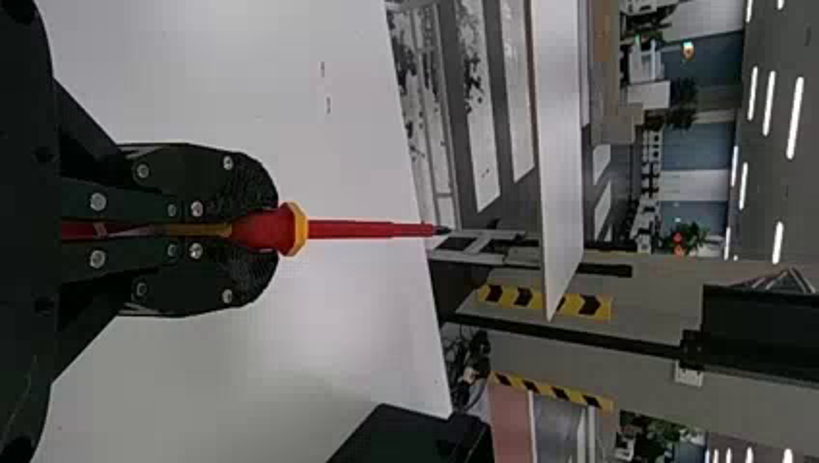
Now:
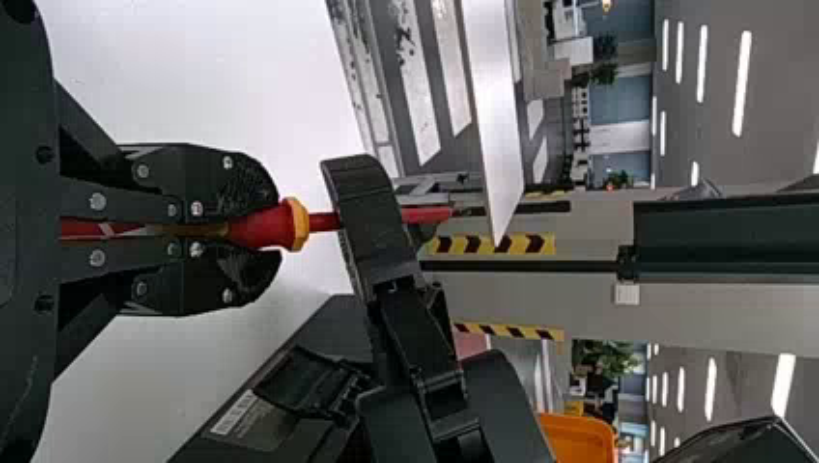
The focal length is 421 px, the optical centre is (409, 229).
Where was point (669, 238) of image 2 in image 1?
[742, 330]
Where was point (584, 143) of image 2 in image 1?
[652, 189]
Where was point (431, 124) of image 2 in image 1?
[492, 170]
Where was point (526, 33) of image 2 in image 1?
[598, 79]
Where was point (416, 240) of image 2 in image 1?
[467, 286]
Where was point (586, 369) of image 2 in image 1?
[635, 430]
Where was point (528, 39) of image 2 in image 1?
[600, 85]
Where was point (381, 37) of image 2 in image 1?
[451, 85]
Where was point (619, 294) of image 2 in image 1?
[679, 375]
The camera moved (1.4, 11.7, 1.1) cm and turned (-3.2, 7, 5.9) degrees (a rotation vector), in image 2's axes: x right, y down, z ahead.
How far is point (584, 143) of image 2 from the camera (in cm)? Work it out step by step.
Same point in image 1: (652, 189)
Lens distortion: small
With the camera's turn undone = (652, 189) rotated by (3.2, -7, -5.9) degrees = (583, 147)
Parallax in y = 147 - 143 = 4 px, too small to triangulate
Depth by eye ≈ 1248.3 cm
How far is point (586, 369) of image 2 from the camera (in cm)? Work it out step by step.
Same point in image 1: (635, 430)
Lens distortion: small
With the camera's turn undone = (635, 430) rotated by (3.2, -7, -5.9) degrees = (585, 372)
Parallax in y = 372 - 369 = 3 px, too small to triangulate
Depth by eye ≈ 1042.5 cm
